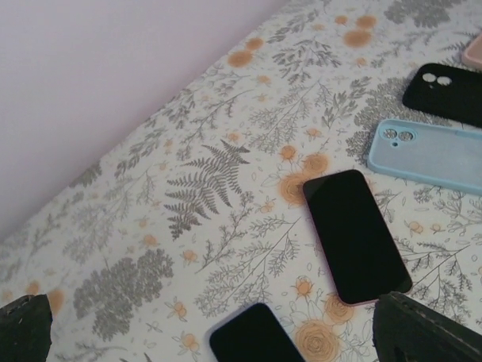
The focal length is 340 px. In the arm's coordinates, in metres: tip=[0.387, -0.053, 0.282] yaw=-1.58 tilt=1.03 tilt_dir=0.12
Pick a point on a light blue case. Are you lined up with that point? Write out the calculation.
Light blue case: at (476, 163)
Where the gripper would land if it went straight down: below the picture
Gap right in the picture ≈ 0.241 m
Gap up in the picture ≈ 0.207 m
Picture right, in the arm's axes = (cos(yaw), sin(yaw)) = (cos(-1.58), sin(-1.58)) = (-0.009, -1.000)
Picture up, in the arm's axes = (-sin(yaw), cos(yaw)) = (1.000, -0.009)
Move = gap right × picture right + gap up × picture up = 0.241 × (-0.009, -1.000) + 0.207 × (1.000, -0.009) = (0.205, -0.243) m
New position = tip + move = (0.387, -0.053) + (0.205, -0.243) = (0.592, -0.296) m
Length of the move = √(0.205² + (-0.243)²) = 0.318 m
Lined up (within 0.02 m)? 0.318 ≥ 0.02, so no
